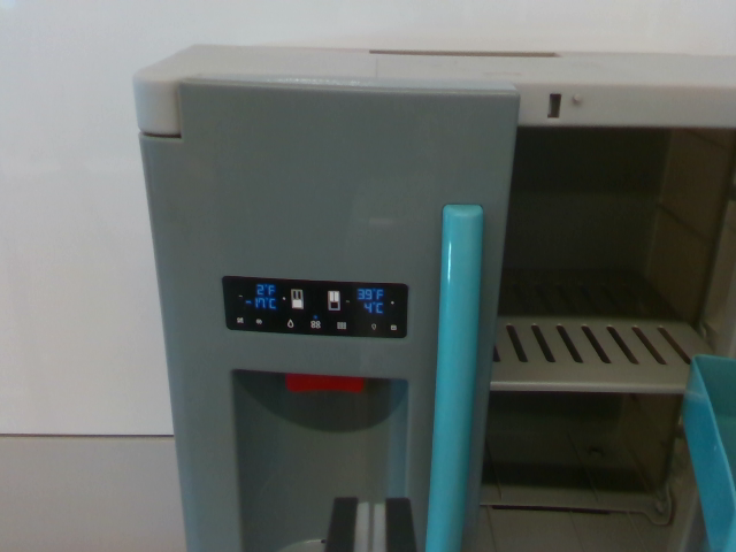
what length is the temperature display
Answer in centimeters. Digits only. 8.7
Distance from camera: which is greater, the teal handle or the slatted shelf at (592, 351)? slatted shelf
